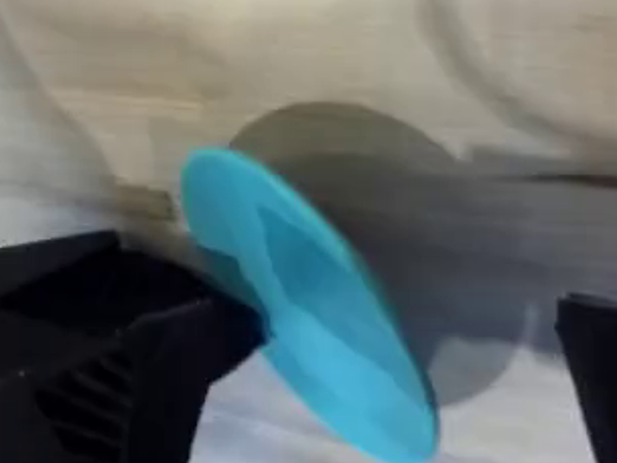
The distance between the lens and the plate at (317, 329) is 246 millimetres.
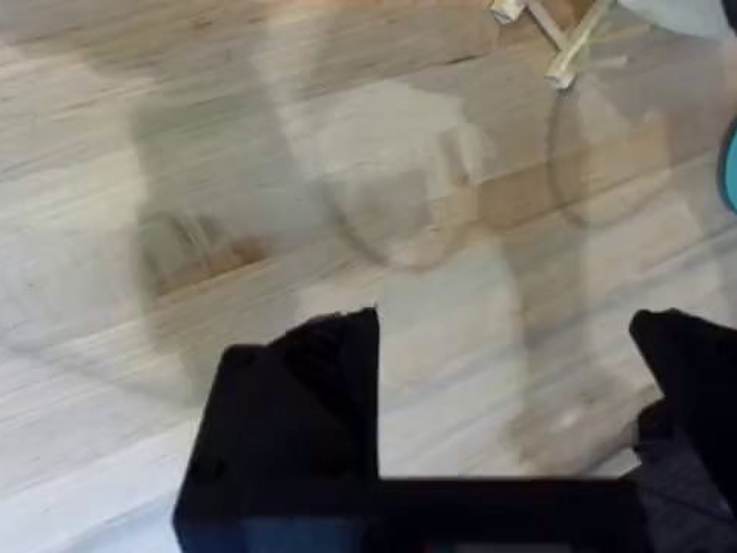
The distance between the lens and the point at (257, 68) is 347 millimetres.
